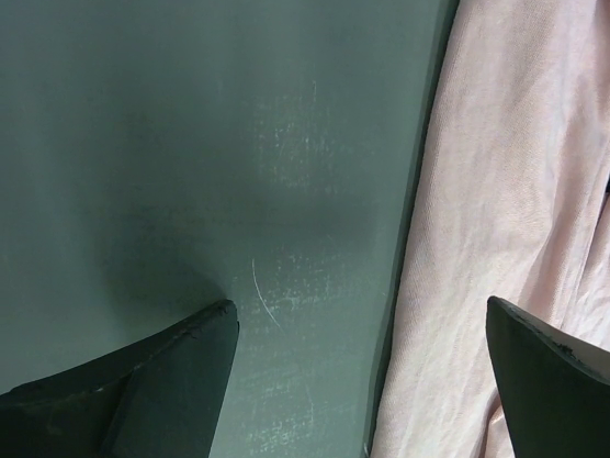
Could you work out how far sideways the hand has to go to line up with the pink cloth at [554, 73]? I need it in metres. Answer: right by 0.078
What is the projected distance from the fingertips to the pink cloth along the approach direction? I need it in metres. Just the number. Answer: 0.084
